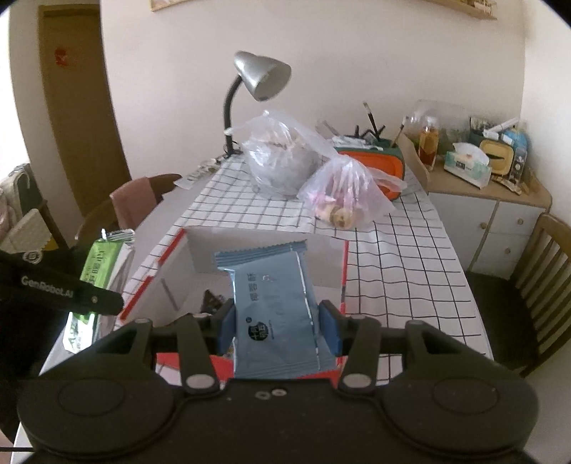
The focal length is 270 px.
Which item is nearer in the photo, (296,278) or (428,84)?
(296,278)

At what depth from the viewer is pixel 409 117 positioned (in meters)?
0.790

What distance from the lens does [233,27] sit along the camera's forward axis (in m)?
0.733

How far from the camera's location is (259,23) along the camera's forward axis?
28.30 inches

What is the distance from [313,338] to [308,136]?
1.559ft

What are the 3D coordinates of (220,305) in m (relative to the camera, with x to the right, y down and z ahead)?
(-0.095, 0.096, 0.396)

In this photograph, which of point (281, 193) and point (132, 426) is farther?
point (281, 193)

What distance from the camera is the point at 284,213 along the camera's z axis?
0.657 m

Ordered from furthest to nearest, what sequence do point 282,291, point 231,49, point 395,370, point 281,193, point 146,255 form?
1. point 231,49
2. point 281,193
3. point 146,255
4. point 395,370
5. point 282,291

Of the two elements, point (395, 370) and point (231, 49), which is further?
point (231, 49)

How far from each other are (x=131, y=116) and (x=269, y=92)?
2.440ft

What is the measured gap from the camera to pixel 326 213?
594mm

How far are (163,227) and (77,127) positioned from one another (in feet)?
6.413

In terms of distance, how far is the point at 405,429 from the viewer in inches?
1.51

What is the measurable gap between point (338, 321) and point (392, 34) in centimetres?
103.7

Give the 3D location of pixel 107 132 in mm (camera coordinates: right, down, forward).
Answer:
(-1669, -1056, 1989)

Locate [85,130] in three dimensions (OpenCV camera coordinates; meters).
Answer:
(-1.714, -0.989, 1.700)

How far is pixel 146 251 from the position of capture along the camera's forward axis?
1.855 ft

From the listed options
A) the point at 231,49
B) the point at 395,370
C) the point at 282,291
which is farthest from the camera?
the point at 231,49

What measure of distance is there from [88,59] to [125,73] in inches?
58.77

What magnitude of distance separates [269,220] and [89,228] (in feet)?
1.875

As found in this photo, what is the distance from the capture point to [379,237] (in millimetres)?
556

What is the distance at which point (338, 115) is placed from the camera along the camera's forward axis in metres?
0.907
